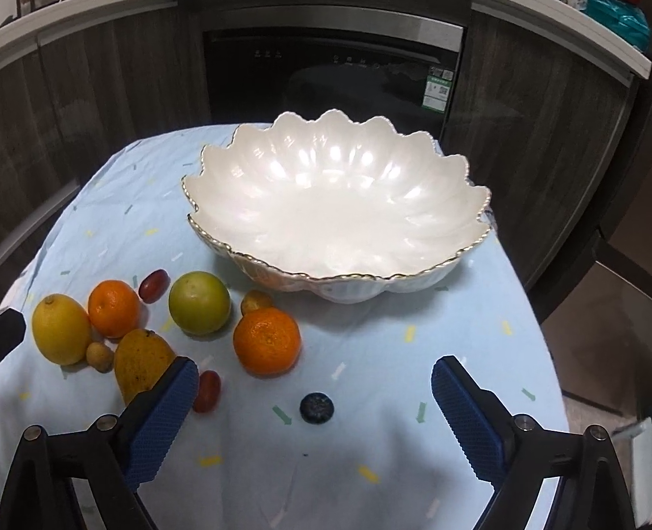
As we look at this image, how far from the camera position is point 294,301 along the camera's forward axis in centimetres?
24.0

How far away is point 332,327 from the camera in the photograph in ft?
0.741

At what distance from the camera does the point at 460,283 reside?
25.9 centimetres

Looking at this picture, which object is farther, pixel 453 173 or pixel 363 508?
pixel 453 173

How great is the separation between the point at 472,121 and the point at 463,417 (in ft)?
1.753

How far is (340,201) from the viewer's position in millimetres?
326

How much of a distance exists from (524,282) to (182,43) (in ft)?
3.352

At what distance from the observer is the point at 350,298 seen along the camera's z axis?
0.642 ft

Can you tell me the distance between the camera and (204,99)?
669 millimetres

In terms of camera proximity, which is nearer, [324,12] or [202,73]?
[324,12]

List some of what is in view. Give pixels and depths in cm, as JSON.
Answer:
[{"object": "green round fruit", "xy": [200, 301], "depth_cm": 19.3}, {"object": "white scalloped bowl", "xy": [335, 209], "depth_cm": 31.7}, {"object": "mango", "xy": [141, 364], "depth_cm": 15.7}, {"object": "blueberry", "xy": [316, 408], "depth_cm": 17.2}]

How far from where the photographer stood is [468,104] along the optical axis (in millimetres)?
438

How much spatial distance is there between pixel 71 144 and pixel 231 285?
20.97 inches

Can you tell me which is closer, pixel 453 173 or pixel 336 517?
pixel 336 517

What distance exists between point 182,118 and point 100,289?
2.197 feet

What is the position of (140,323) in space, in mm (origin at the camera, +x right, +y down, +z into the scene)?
(-153, 48, 213)

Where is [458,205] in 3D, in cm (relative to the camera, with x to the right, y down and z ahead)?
(13.2, -6.0, 27.6)

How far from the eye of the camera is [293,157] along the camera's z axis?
13.75 inches
